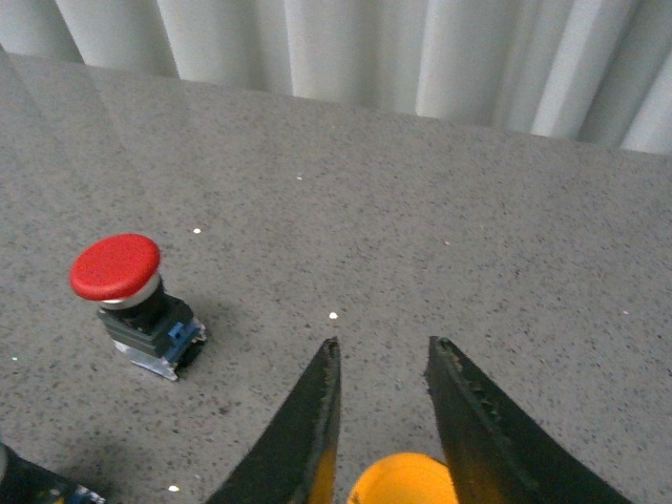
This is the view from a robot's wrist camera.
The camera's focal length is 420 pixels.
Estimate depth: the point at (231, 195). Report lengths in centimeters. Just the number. 34.3
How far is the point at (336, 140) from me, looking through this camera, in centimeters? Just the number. 39.9
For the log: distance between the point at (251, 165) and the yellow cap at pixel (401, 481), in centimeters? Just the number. 30.9
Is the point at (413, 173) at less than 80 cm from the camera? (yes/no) Yes
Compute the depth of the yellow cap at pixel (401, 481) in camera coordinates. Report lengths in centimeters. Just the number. 11.8
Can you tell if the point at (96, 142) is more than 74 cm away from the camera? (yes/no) No
